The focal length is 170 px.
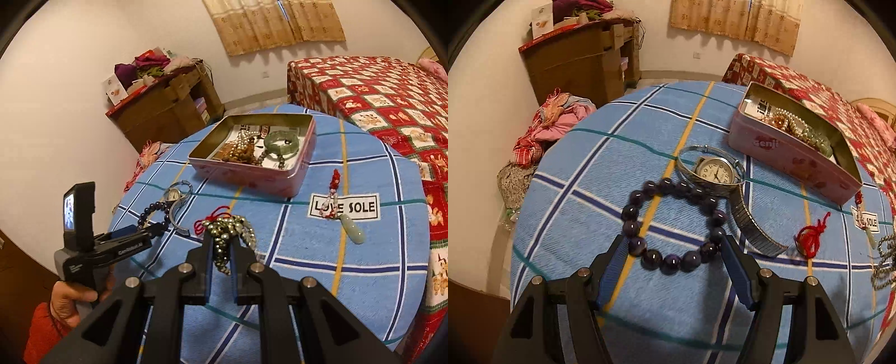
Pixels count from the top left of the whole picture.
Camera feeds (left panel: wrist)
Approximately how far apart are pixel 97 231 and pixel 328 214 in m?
1.309

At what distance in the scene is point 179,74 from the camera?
1.087 m

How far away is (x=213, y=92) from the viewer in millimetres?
1844

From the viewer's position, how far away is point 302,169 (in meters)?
0.211

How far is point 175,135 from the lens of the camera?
4.128 feet

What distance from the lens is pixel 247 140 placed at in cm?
31.4

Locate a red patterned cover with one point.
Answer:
[378,92]

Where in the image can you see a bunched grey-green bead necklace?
(230,230)

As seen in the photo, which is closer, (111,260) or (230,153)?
(111,260)

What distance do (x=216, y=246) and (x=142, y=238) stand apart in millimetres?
129

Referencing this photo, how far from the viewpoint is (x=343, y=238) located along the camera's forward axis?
0.488 ft

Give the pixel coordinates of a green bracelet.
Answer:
(282, 143)

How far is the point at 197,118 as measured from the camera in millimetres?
1360

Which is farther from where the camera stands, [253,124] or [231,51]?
[231,51]

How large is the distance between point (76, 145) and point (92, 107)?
0.359 metres

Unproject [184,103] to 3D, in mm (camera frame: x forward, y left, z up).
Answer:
(1175, 263, 665)

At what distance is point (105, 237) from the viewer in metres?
0.232

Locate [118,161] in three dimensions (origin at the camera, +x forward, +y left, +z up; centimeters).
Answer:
(124.4, 82.9, 24.0)

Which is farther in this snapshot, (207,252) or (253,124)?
(253,124)

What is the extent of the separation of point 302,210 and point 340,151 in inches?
4.93
